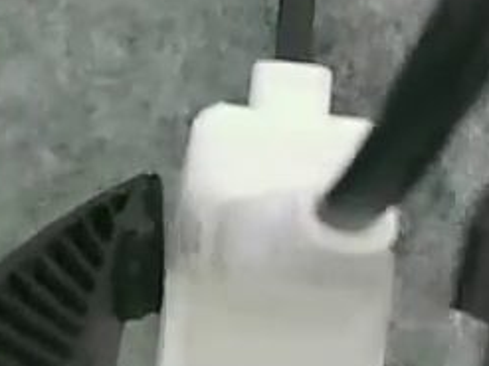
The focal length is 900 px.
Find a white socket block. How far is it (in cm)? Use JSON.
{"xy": [278, 299], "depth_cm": 12.1}
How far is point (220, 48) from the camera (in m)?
0.15
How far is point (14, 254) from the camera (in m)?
0.11
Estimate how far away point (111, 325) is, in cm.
10.7
